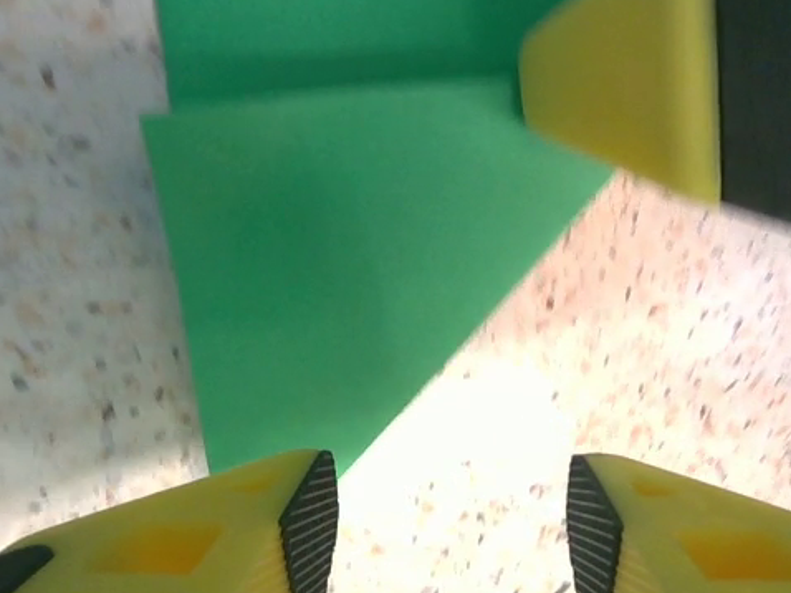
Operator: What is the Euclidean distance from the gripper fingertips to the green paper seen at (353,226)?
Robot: Around 49 millimeters.
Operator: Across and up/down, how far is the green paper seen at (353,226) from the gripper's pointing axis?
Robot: 19 millimeters left, then 22 millimeters up.
